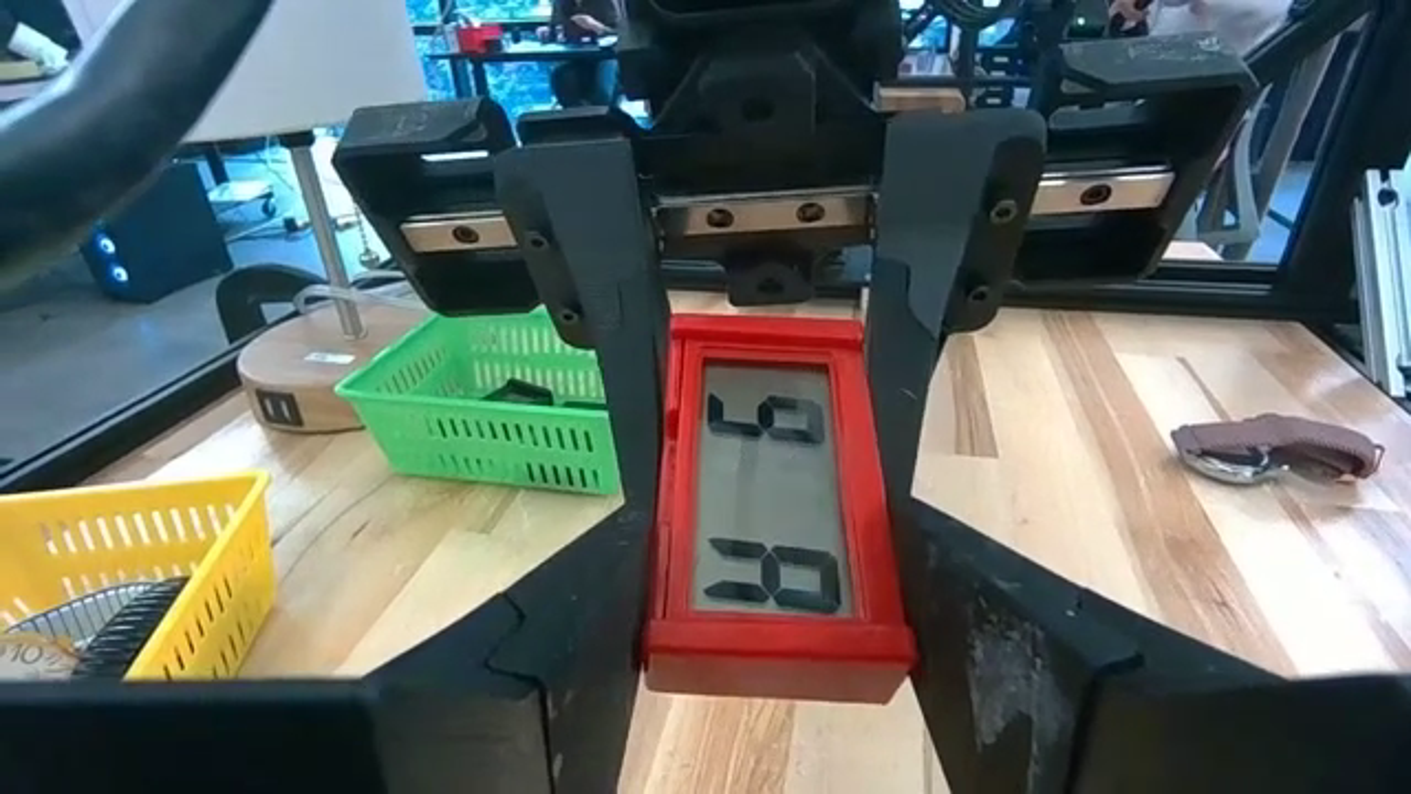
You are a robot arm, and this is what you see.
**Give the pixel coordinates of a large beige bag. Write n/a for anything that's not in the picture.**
n/a

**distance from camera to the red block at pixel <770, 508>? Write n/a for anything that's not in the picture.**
The camera sees the red block at pixel <770, 508> at a depth of 10.5 cm.

